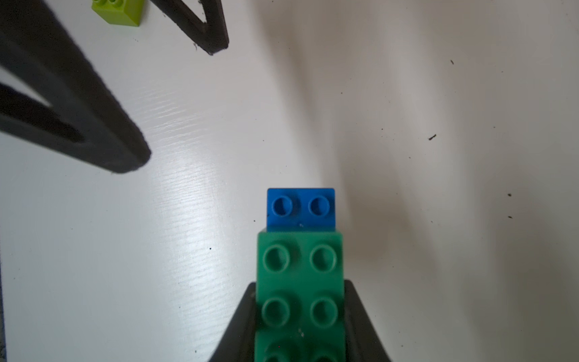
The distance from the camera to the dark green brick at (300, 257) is 7.9 centimetres.
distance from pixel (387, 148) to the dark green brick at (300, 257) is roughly 15.0 centimetres
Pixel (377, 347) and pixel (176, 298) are 18.4 centimetres apart.
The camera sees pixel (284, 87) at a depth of 20.2 centimetres.
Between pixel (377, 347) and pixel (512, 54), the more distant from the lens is pixel (512, 54).
